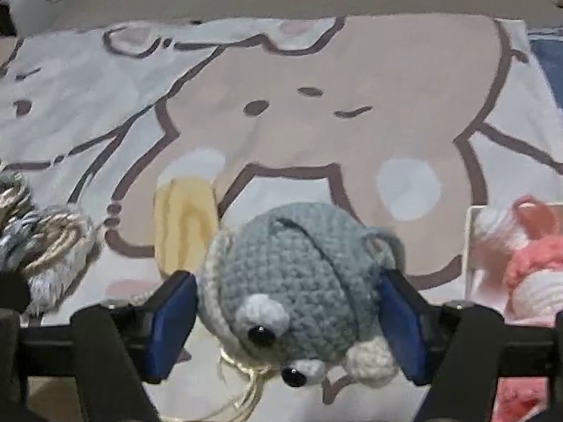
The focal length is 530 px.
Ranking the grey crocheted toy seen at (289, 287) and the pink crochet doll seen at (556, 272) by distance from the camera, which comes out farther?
The pink crochet doll.

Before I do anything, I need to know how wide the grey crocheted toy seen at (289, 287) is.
4.5 cm.

